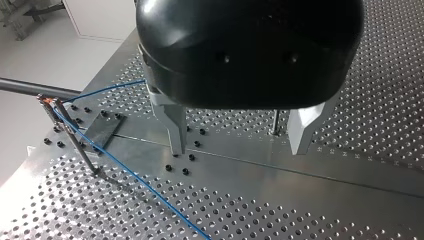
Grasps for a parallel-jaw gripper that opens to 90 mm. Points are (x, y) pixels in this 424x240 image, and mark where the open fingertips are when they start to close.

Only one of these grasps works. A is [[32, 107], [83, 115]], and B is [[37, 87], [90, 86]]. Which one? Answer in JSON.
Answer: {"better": "A", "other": "misses"}

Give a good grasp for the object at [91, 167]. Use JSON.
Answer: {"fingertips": [[48, 123], [70, 106]]}

